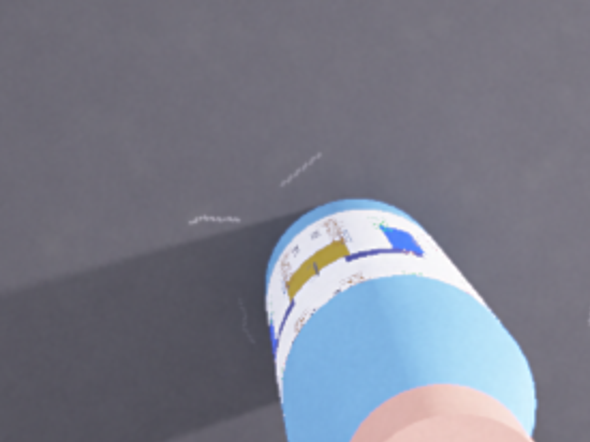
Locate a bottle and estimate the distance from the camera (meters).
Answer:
(406, 404), 0.178 meters

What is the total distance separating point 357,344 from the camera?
20.1cm

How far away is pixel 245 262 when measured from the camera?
30.2 cm

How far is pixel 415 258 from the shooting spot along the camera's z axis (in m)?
0.24

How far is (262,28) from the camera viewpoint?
291 millimetres
